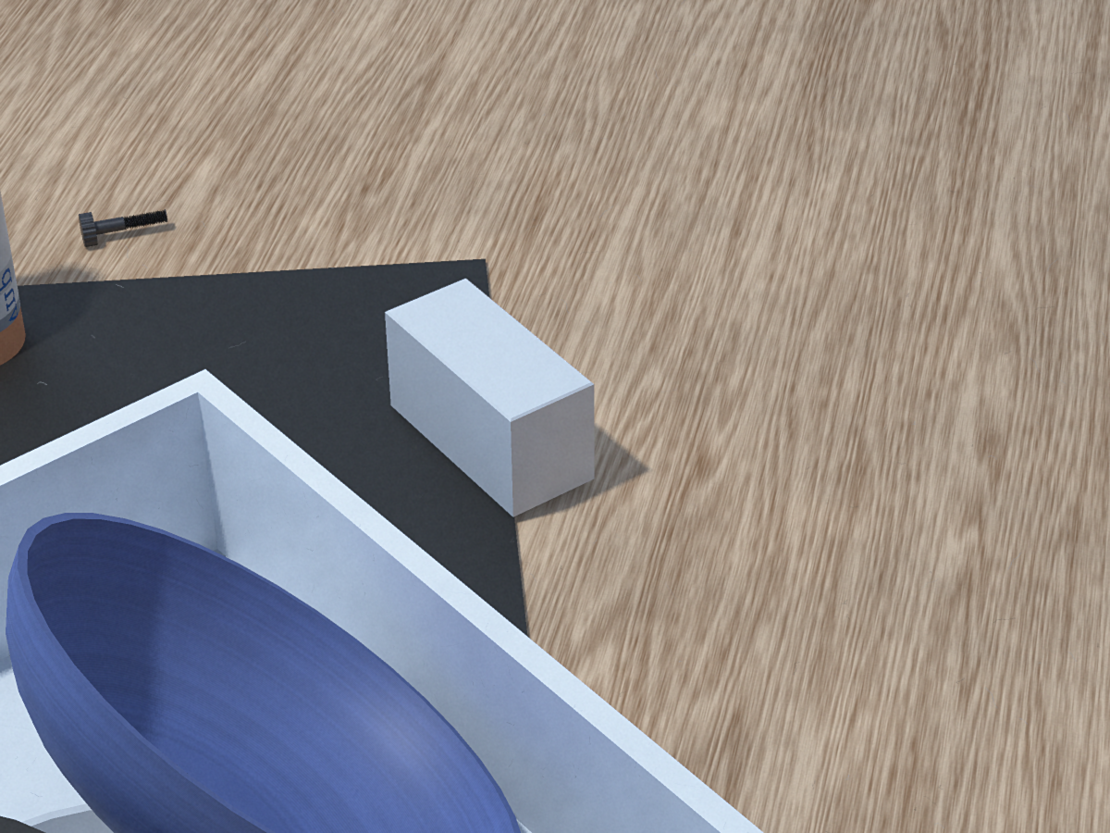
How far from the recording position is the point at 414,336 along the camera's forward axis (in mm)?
943

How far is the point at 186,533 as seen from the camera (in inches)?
35.46

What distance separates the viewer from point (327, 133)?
3.765 ft

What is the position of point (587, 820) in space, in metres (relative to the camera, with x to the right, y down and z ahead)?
(0.010, 0.124, 0.770)

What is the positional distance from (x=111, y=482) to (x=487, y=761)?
0.167m

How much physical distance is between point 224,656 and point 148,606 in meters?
0.031

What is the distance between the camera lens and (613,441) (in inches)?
38.20

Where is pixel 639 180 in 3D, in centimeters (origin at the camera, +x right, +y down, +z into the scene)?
(3.7, -10.4, 111.4)

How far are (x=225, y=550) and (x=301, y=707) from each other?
0.411 feet

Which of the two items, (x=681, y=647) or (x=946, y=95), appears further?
(x=946, y=95)

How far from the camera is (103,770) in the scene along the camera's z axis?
0.653m

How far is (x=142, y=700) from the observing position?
0.768m

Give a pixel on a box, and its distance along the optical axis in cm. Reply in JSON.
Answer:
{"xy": [491, 396], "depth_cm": 91.3}

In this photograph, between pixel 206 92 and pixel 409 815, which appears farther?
pixel 206 92

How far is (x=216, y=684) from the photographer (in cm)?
79.0

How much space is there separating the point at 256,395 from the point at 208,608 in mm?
208

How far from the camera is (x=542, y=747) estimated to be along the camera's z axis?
2.540 feet

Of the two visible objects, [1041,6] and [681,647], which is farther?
[1041,6]
